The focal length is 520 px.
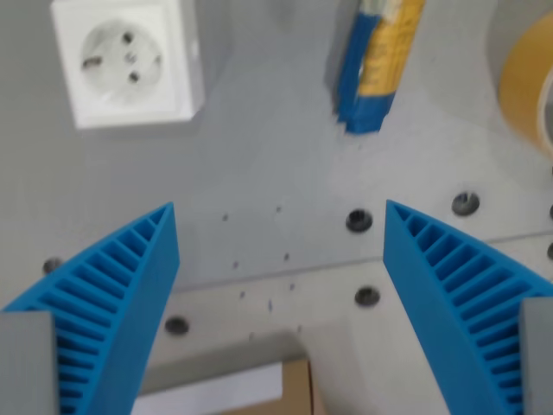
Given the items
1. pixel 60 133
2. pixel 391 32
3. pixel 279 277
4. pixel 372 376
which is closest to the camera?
pixel 391 32

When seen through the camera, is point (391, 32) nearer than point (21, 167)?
Yes

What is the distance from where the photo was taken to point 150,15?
0.828 ft

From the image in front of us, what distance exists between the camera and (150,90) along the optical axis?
270mm

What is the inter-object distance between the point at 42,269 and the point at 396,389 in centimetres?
28.1

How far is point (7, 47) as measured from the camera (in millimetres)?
302

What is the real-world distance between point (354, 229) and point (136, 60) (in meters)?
0.175

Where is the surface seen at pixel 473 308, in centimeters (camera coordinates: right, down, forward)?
(3.9, 1.9, 10.6)

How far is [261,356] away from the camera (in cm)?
40.0

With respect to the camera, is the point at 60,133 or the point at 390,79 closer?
the point at 390,79

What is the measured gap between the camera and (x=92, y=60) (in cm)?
27.1

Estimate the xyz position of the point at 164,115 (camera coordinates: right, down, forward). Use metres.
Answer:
(-0.060, -0.051, 0.272)

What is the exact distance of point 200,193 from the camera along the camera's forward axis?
34.3cm

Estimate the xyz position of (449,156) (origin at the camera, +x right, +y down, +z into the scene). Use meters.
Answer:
(0.109, -0.036, 0.335)

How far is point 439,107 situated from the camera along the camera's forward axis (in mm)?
322

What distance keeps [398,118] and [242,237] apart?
0.423ft

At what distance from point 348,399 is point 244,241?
0.163 meters

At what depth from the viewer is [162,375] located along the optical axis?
1.330 feet

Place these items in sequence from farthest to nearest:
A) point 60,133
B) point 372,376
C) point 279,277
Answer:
point 372,376 → point 279,277 → point 60,133

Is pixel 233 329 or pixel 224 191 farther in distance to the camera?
pixel 233 329

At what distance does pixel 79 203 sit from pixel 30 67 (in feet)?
0.291

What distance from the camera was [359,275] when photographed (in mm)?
372

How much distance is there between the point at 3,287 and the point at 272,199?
20.1 centimetres
